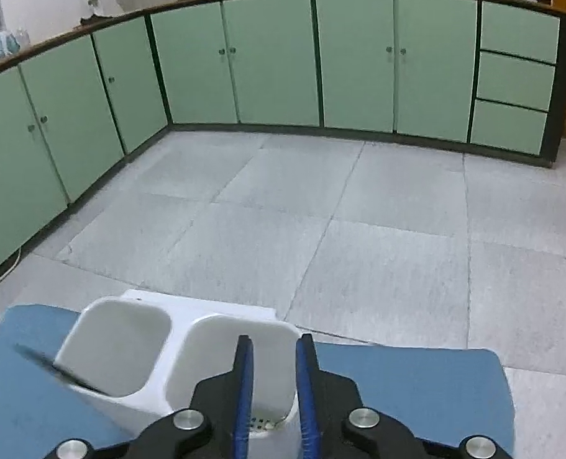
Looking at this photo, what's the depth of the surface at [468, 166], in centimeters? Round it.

158

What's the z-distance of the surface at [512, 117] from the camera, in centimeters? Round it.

147

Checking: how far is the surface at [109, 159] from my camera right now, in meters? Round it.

1.75

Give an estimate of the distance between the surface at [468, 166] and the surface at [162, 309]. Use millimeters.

1669

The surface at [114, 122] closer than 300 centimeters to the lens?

yes

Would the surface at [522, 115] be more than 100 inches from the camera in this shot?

no

